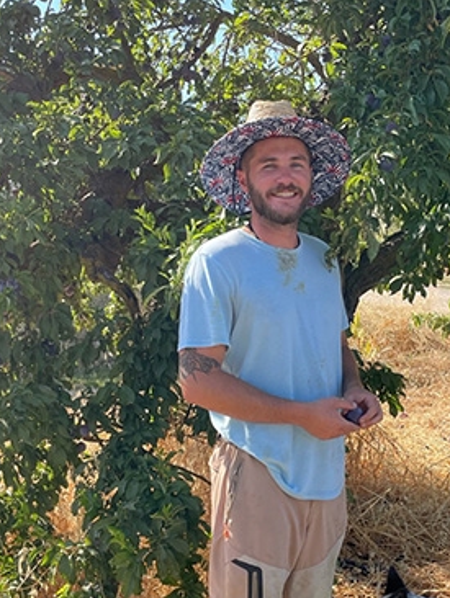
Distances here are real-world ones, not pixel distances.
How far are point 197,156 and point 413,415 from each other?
5.61 meters

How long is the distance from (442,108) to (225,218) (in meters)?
0.84

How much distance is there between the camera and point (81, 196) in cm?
390

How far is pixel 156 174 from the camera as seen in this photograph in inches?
155

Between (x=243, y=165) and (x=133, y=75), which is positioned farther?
(x=133, y=75)

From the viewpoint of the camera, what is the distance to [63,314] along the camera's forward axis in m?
3.69

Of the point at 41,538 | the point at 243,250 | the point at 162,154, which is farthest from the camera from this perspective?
the point at 41,538

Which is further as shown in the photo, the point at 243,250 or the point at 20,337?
the point at 20,337

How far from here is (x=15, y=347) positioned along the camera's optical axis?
12.1ft

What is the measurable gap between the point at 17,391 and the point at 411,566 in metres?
2.57

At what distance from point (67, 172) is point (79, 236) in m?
0.41

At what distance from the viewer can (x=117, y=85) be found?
155 inches

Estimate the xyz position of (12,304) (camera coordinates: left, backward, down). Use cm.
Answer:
(80, -338, 2)

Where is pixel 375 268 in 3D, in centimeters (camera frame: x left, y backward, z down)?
(-73, -425, -15)

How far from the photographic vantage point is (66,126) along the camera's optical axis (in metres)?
3.45

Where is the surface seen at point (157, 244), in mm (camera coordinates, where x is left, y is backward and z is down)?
(248, -3315, -202)

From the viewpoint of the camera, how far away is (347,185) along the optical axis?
2.92 metres

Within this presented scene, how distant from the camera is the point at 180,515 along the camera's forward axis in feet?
11.0

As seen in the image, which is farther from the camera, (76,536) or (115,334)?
(76,536)

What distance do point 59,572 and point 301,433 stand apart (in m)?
1.51

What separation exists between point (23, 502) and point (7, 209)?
1.44 metres

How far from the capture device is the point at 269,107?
281 centimetres

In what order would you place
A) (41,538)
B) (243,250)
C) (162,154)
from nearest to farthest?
1. (243,250)
2. (162,154)
3. (41,538)
